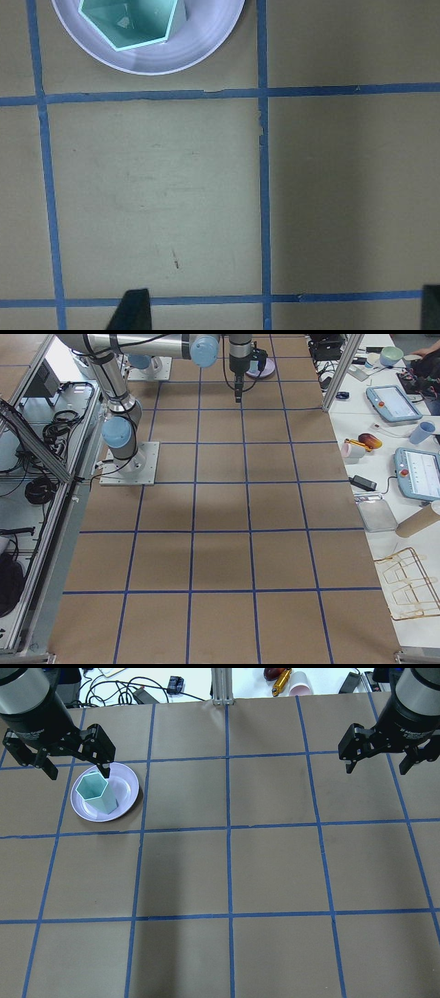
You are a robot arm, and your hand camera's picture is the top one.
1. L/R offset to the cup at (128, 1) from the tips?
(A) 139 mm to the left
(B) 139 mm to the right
(A) 139 mm to the left
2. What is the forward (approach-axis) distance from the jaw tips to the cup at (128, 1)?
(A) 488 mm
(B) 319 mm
(B) 319 mm
